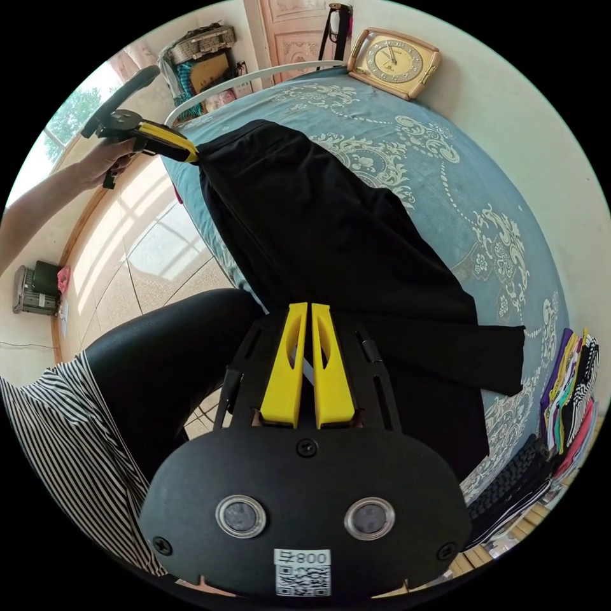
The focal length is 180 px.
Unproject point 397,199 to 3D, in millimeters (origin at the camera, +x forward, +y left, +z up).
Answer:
(200, -124, 155)

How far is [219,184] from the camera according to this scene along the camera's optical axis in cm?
19.5

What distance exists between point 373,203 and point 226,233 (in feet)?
0.633

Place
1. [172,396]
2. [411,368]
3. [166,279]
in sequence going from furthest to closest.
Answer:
[166,279] → [411,368] → [172,396]

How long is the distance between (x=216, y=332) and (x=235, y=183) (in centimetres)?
20.4

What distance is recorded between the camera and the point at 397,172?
0.214 m

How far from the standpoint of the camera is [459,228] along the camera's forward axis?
8.03 inches

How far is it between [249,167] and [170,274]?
80.1 centimetres

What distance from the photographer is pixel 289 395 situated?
0.212ft

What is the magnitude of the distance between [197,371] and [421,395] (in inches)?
10.17

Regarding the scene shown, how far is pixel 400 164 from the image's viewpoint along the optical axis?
0.216 m

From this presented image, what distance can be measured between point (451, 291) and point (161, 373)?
35.1cm

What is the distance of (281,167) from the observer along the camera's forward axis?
0.208 m

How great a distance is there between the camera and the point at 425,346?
184 mm

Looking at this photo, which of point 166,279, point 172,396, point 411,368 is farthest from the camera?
point 166,279

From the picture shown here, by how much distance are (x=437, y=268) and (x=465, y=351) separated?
119 millimetres

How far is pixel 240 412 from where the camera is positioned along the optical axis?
57mm

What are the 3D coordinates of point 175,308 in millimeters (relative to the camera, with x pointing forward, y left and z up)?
(171, 151, 4)

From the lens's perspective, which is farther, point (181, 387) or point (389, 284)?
point (389, 284)

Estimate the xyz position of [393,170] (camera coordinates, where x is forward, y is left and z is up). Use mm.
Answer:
(215, -138, 227)

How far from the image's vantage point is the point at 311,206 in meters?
0.204

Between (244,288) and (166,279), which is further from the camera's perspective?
(166,279)
